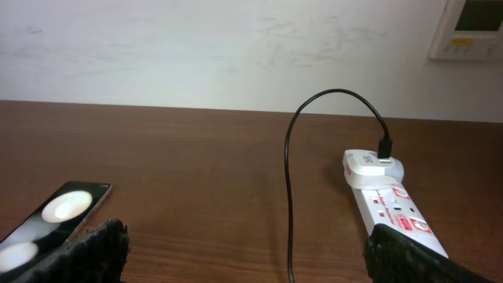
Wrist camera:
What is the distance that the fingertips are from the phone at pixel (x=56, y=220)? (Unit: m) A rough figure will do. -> 0.32m.
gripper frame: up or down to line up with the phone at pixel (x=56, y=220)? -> Down.
